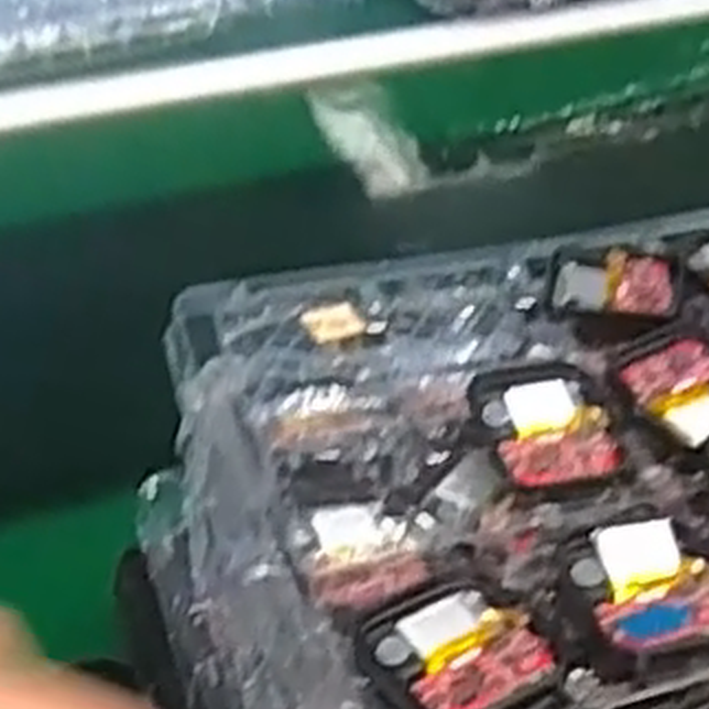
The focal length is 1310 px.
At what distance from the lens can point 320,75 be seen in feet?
2.78

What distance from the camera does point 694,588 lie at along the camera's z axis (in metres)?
0.31

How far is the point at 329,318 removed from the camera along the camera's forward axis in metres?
0.40

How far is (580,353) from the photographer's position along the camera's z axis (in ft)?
1.29

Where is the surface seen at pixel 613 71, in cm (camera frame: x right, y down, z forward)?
(19.1, -21.0, 94.9)

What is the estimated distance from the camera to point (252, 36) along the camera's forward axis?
2.834ft

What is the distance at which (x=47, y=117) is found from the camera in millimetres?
806

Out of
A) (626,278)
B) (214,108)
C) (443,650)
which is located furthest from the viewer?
(214,108)

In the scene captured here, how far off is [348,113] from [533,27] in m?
0.15

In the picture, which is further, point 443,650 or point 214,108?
point 214,108

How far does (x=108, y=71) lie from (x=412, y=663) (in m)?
0.60

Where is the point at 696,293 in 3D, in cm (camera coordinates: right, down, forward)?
(10.7, -1.9, 40.2)

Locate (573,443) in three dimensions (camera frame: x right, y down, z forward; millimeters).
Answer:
(59, 24, 350)

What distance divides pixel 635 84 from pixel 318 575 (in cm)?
71.3

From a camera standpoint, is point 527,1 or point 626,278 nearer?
point 626,278

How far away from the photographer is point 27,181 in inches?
31.56

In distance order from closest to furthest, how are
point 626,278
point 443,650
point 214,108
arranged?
point 443,650 < point 626,278 < point 214,108

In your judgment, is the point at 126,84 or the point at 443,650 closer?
the point at 443,650

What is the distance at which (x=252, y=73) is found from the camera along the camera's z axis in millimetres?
836

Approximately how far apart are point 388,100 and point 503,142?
0.363 ft

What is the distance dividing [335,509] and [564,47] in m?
0.65

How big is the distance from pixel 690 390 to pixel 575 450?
4.4cm

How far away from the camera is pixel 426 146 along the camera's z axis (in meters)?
0.92
